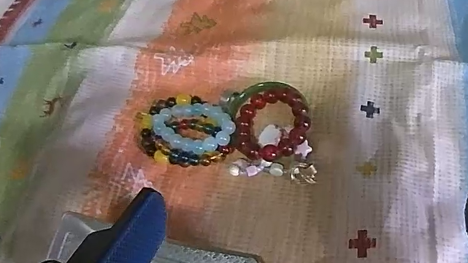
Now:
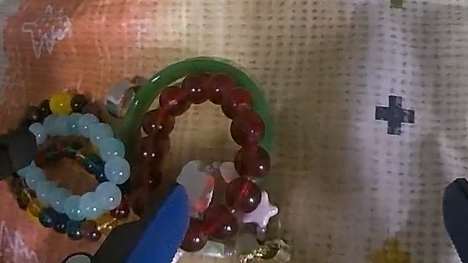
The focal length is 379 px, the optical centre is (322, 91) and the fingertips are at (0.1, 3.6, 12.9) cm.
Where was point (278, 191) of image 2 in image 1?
[312, 142]
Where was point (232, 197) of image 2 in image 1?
[290, 141]
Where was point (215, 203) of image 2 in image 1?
[281, 144]
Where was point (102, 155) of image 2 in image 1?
[218, 122]
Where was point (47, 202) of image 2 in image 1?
[177, 145]
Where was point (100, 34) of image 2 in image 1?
[212, 65]
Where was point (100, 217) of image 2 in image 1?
[214, 152]
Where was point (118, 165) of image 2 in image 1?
[230, 124]
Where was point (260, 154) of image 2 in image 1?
[307, 121]
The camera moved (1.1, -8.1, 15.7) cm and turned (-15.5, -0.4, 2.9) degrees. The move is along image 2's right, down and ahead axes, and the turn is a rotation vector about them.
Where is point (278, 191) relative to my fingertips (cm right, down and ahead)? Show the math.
Same point in image 1: (312, 142)
Lens distortion: small
Corrected for the turn = (312, 142) rotated by (15.5, 0.4, -2.9) degrees = (315, 39)
Parallax in y = 39 − 191 = -152 px
Pixels from centre = 39 − 91 = -52 px
Depth = (focal length × move down − pixels from centre × move ahead) ÷ parallax = (379 × (-8.1) − (-52) × 15.7) ÷ (-152) = (-3069.9 − (-816.4)) ÷ (-152) = -2253.5 ÷ (-152) = 14.8 cm
Right of the camera = (x − centre x) × depth ÷ focal length = (278 − 322) × 14.8 ÷ 379 = -1.7 cm
Down from the camera = (y − centre y) × depth ÷ focal length = (191 − 91) × 14.8 ÷ 379 = 3.9 cm
From the fingertips = (right, down, depth) − fingertips = (-1.7, 3.9, 14.8) − (0.1, 3.6, 12.9) = (-1.8, 0.3, 1.9) cm
Between the fingers? no
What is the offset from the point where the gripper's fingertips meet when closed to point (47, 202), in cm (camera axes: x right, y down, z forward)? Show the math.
Same point in image 1: (177, 145)
Lens distortion: too large to triangulate
Estimated depth ≈ 13.5 cm
Right of the camera ≈ -12.7 cm
Down from the camera ≈ 5.1 cm
From the fingertips = (right, down, depth) − fingertips = (-12.7, 5.1, 13.5) − (0.1, 3.6, 12.9) = (-12.8, 1.5, 0.6) cm
Between the fingers? no
